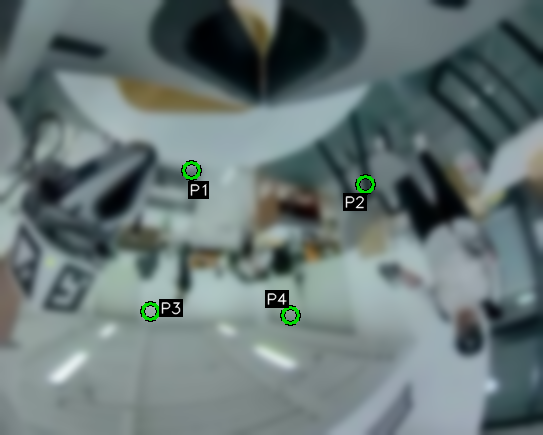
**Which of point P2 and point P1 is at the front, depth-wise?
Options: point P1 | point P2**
point P2

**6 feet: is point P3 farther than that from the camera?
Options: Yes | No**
Yes

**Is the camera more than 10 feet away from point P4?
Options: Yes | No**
Yes

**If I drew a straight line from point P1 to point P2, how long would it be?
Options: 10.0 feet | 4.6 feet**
4.6 feet

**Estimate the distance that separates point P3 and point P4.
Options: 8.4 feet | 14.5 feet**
14.5 feet

